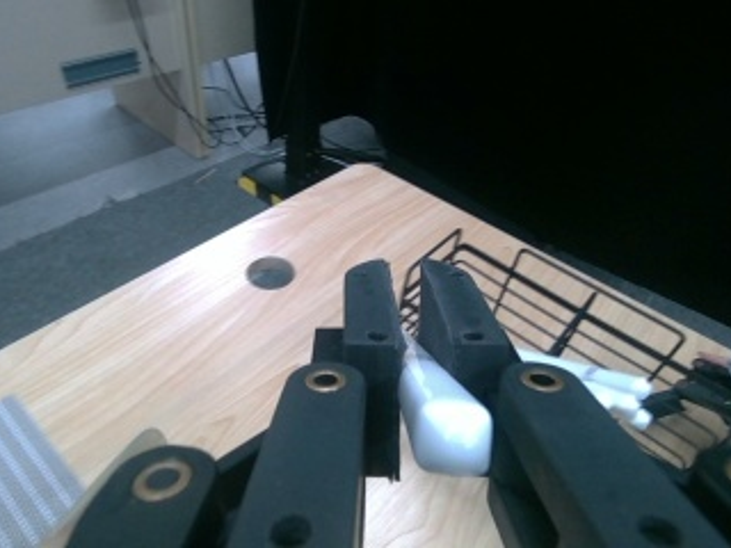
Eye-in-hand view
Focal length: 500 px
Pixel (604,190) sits 1319 mm from the camera.
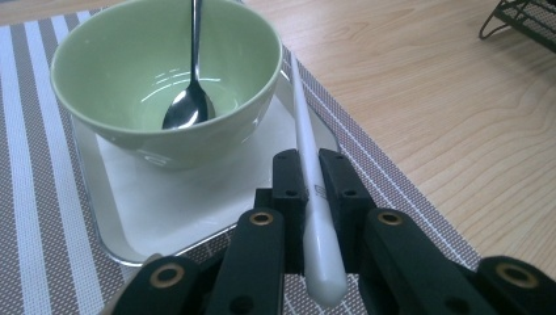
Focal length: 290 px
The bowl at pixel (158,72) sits 204 mm from the camera.
